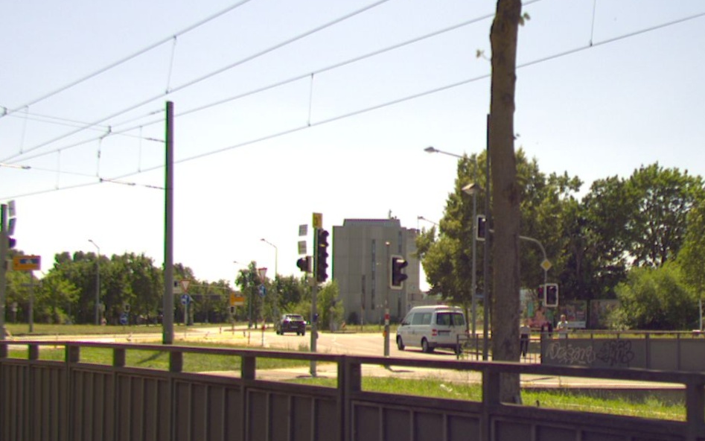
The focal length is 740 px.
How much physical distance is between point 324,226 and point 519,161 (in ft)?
82.0

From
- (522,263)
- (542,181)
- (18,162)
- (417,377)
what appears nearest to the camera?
(417,377)

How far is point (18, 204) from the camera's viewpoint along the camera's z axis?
15.8 metres

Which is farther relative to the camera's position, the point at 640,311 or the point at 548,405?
the point at 640,311

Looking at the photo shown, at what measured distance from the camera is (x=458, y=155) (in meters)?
38.3

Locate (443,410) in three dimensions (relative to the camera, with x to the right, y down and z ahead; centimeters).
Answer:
(133, 271, 1068)

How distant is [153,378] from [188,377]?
30.0 inches

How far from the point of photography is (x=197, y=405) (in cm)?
1198

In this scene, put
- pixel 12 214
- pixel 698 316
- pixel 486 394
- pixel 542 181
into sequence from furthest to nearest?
pixel 698 316 → pixel 542 181 → pixel 12 214 → pixel 486 394

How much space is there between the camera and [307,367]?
70.3 ft

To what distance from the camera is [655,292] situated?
61.0 meters

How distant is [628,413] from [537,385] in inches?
145

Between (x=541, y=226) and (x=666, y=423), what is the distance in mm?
32198

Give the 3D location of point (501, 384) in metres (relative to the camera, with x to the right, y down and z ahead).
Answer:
(2.94, 3.14, 14.23)

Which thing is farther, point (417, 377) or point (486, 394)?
point (417, 377)

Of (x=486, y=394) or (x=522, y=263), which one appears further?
(x=522, y=263)

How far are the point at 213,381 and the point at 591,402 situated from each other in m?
8.84

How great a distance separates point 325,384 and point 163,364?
26.7 ft

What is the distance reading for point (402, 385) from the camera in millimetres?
15406

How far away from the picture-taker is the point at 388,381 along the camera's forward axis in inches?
632

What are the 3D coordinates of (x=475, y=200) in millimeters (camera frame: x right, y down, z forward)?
(7208, -1176, 43094)

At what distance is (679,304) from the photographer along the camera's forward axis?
193ft

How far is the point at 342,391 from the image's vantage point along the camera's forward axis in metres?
13.8
